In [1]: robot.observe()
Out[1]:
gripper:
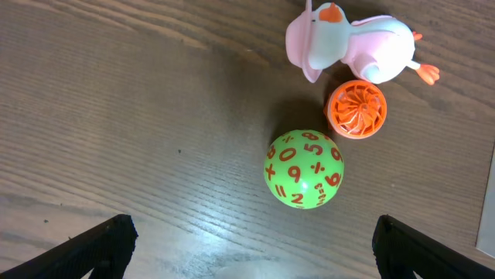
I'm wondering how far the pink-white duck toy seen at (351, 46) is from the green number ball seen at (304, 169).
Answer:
~0.108 meters
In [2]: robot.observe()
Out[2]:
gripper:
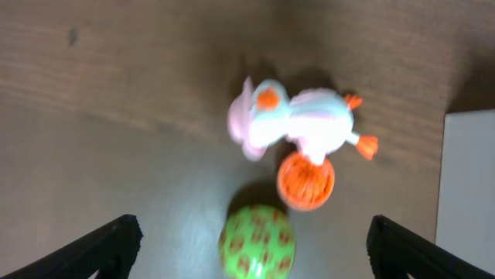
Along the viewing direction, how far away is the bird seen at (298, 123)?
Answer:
~0.204 meters
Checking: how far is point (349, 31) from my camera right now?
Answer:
~0.248 meters
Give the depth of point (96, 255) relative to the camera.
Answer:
~0.072 meters
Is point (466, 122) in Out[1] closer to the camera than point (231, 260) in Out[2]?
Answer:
nope
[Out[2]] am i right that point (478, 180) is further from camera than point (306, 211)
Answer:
nope
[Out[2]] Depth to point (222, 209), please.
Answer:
~0.248 meters
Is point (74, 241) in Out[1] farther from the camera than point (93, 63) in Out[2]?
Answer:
nope
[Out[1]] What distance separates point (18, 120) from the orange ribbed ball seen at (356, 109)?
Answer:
~0.329 meters
